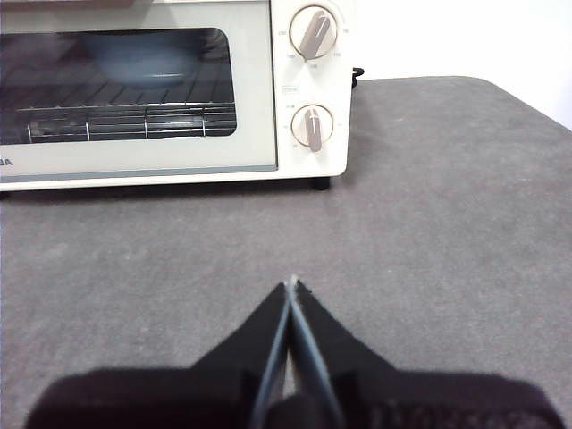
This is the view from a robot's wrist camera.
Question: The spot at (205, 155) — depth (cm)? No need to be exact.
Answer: about 36 centimetres

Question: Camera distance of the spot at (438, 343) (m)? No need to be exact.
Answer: about 0.25 metres

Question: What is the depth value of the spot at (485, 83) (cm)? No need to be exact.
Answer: about 71 centimetres

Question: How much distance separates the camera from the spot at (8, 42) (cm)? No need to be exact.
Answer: about 29 centimetres

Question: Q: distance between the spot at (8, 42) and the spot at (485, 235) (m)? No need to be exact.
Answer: about 0.40 metres

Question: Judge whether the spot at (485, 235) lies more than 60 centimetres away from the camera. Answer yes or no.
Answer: no

